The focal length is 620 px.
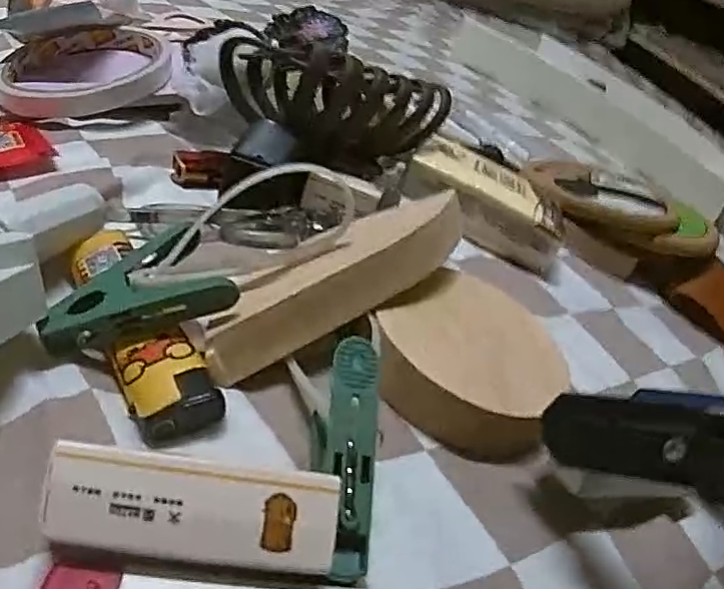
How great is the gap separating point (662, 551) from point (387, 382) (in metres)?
0.10

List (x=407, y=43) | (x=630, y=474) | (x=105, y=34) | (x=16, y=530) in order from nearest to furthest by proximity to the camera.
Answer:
(x=16, y=530) → (x=630, y=474) → (x=105, y=34) → (x=407, y=43)

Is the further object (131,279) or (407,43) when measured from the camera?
(407,43)

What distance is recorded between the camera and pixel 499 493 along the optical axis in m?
0.16

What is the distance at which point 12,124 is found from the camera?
0.24 m

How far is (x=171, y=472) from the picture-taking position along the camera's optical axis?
0.10 metres

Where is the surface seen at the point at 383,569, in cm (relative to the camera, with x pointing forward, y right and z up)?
(12.7, 0.6, -6.0)

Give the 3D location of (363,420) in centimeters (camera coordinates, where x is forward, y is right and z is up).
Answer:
(13.3, 0.0, -2.7)

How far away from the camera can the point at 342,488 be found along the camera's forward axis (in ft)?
0.40

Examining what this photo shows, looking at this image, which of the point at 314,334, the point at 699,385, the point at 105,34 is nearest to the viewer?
the point at 314,334

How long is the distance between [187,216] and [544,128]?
0.42m

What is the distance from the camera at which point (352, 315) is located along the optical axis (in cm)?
17.1

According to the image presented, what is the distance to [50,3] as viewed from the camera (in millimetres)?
325

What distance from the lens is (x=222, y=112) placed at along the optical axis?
0.836 feet

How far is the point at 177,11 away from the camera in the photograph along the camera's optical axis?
1.531 feet

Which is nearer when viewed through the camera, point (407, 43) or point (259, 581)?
point (259, 581)

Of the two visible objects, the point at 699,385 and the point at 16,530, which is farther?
the point at 699,385

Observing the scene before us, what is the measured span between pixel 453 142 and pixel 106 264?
0.19 meters

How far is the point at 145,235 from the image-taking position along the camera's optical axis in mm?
193

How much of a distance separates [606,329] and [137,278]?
0.649ft

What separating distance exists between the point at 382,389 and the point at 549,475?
0.06m

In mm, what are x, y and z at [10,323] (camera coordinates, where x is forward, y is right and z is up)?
(127, -80, -3)

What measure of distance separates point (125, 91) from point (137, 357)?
0.548 feet
